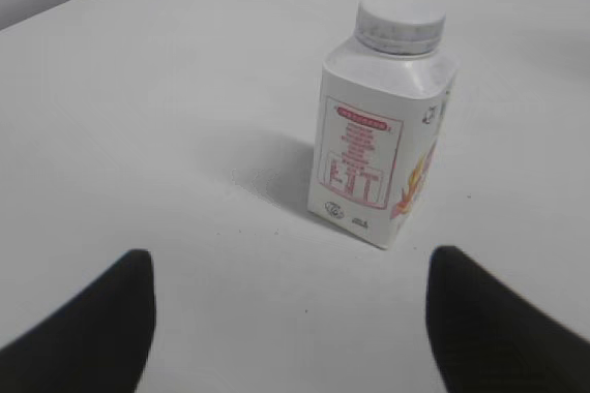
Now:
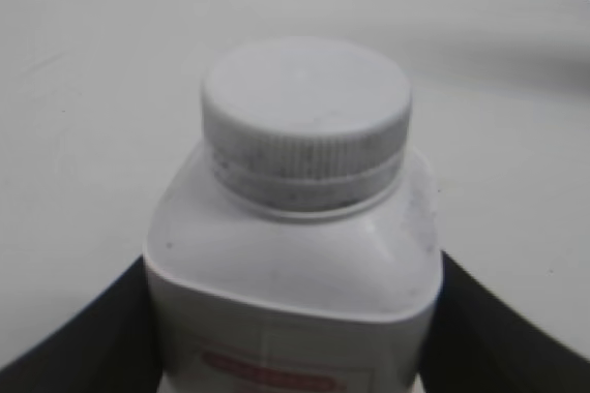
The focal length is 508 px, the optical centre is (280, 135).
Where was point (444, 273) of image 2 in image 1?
on the gripper
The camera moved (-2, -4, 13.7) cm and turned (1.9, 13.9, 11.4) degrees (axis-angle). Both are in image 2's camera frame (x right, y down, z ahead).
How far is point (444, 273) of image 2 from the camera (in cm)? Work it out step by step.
Match in image 1: it moves with the camera, so can't triangulate
Depth by eye ≈ 10.2 cm
